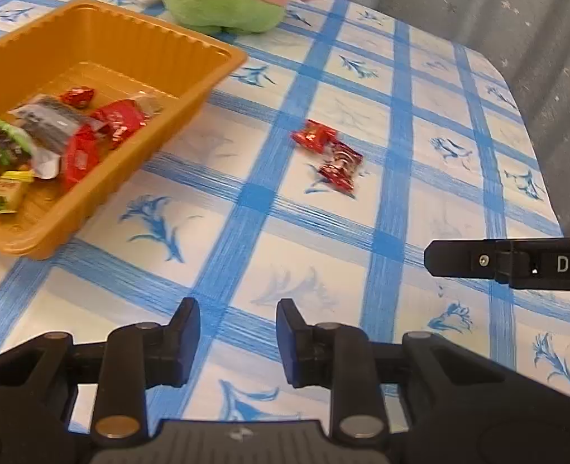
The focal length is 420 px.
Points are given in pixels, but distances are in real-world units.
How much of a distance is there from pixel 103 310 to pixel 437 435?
0.762ft

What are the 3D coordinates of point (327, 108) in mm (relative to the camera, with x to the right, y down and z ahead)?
(47, -131, 430)

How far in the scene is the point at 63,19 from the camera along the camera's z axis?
0.344m

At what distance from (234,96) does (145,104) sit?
9.6 centimetres

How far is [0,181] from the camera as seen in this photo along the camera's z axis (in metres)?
0.262

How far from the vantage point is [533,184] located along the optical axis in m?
0.446

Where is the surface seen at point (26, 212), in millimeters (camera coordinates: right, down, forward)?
(-191, -13, 267)

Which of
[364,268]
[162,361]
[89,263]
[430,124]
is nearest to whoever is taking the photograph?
[162,361]

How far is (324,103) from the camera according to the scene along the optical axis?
1.420 feet

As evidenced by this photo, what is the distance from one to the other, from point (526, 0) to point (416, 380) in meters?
0.834

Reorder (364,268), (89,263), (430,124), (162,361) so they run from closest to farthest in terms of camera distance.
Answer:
(162,361), (89,263), (364,268), (430,124)

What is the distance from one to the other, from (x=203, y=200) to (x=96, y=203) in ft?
0.273

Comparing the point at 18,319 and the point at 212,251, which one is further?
the point at 212,251

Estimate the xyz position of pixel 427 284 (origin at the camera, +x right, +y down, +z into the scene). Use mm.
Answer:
(115, 43, 320)

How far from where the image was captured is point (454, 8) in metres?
0.693

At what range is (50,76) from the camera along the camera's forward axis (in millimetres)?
357

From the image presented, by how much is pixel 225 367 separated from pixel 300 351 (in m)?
0.157

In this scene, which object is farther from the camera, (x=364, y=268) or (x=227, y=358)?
(x=364, y=268)

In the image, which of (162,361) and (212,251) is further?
(212,251)

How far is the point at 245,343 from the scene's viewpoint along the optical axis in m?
0.256

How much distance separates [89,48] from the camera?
0.383 metres

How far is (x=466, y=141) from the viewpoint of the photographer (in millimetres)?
462

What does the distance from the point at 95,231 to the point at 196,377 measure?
128 millimetres
